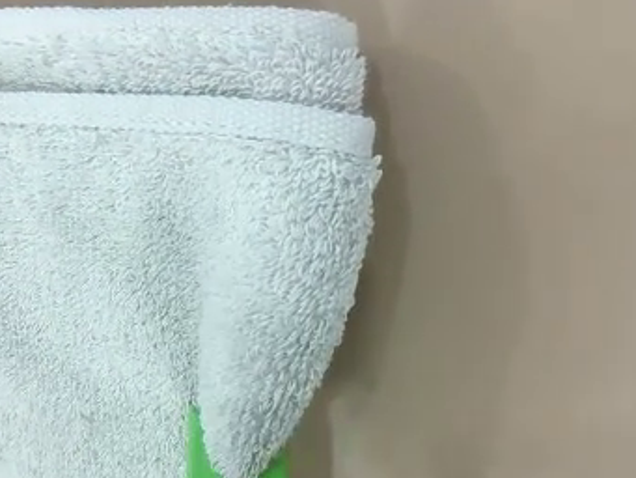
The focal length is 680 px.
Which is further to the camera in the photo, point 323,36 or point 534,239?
point 534,239

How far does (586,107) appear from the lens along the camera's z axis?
13.2 centimetres

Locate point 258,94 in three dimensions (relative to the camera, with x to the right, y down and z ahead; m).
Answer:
(-0.010, -0.026, 0.122)

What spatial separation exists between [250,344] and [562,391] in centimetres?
7.8

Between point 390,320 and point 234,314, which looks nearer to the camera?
point 234,314

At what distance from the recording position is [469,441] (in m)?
0.16

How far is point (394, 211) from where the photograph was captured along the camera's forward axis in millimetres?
147

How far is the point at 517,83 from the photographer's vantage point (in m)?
0.13

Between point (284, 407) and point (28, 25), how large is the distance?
0.303 ft

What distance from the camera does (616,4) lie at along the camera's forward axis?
0.407 feet

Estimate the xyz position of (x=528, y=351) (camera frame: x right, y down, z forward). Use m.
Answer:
(0.049, 0.025, 0.150)

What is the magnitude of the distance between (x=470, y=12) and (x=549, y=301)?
0.211ft

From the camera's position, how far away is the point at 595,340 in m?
0.15

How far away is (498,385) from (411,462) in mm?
31

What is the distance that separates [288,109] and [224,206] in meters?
0.02

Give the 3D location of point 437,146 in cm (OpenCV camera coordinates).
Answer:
(2.5, -1.9, 14.1)

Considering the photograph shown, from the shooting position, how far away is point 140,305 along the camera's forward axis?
13.7 centimetres

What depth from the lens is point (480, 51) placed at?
133 mm

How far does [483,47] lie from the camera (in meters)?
0.13

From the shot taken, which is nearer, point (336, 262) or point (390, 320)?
point (336, 262)

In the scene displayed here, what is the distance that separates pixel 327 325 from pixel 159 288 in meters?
0.04
